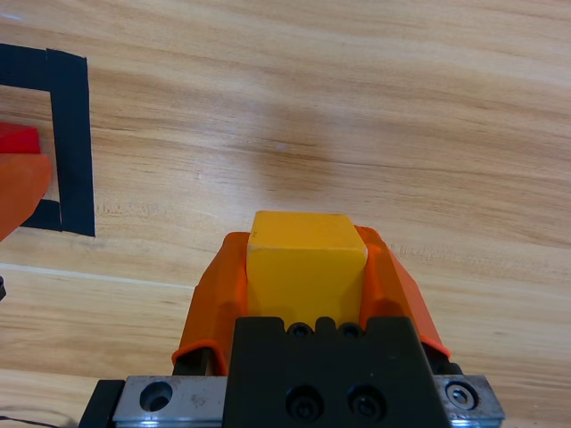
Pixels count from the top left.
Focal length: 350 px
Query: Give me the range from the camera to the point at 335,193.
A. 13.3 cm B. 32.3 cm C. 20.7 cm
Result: C.
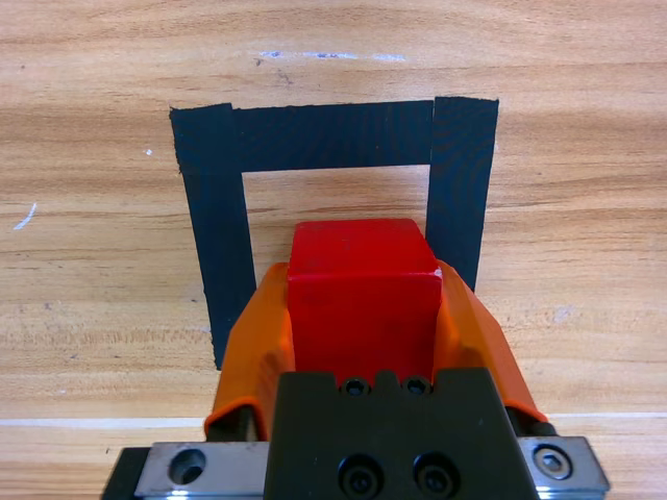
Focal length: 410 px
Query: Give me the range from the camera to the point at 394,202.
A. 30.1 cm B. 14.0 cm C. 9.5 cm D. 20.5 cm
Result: B.
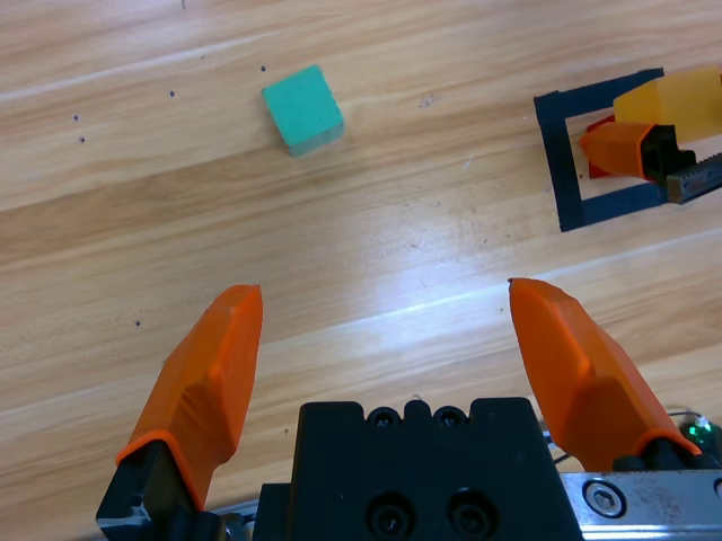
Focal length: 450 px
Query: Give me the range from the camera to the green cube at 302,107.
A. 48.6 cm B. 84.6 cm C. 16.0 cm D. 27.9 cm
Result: D.
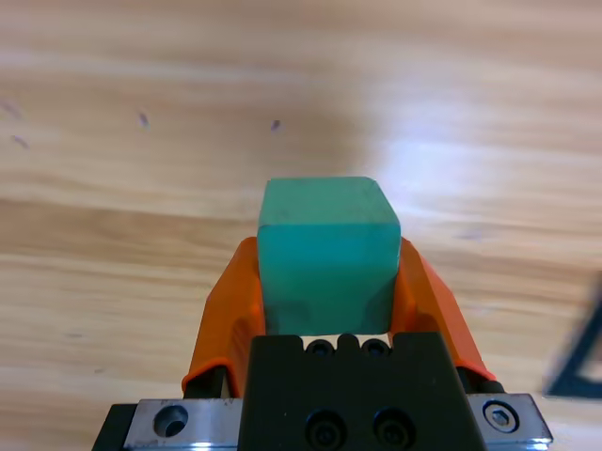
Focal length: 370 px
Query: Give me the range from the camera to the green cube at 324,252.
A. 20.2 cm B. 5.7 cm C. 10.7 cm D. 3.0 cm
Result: C.
